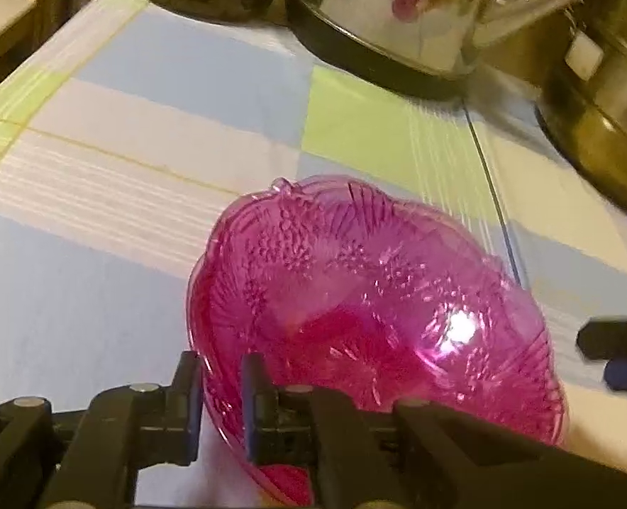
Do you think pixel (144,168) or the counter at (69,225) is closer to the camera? Should be the counter at (69,225).
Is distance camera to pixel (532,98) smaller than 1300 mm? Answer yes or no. yes
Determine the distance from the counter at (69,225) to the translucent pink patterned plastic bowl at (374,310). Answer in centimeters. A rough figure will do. Approximately 16 cm.
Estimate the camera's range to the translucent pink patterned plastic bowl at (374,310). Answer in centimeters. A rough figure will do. 27 cm, roughly.
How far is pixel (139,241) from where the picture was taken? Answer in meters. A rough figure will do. About 0.26 m.
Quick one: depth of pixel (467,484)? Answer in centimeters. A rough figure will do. Estimated at 7 cm.
